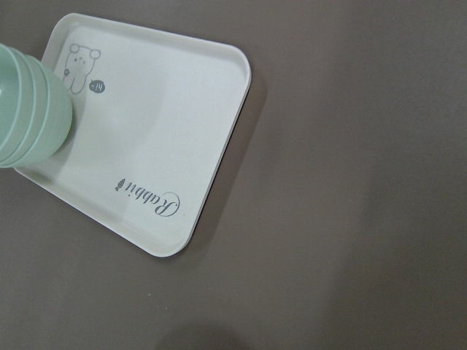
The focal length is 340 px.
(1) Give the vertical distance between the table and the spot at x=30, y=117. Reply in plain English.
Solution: It's 7.5 cm up.
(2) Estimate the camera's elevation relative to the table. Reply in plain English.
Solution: It's 29.1 cm up.
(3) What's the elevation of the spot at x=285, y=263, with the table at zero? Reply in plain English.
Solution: It's 0.0 cm up.
